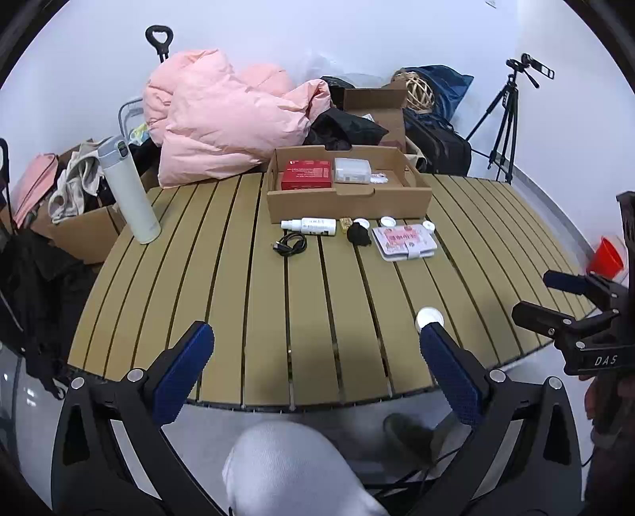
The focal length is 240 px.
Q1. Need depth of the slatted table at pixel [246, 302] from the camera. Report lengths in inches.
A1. 13.2

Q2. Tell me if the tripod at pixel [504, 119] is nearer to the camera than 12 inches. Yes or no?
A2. no

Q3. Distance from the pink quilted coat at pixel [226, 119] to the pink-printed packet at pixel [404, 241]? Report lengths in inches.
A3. 17.7

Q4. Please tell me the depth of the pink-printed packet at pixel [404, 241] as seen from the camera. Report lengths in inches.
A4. 15.4

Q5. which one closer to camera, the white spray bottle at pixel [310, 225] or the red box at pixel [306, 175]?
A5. white spray bottle

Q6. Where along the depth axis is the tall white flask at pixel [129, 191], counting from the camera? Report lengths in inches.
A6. 13.1

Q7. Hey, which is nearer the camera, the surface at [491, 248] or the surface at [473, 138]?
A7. surface at [491, 248]

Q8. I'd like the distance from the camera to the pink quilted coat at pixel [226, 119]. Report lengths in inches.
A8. 18.2

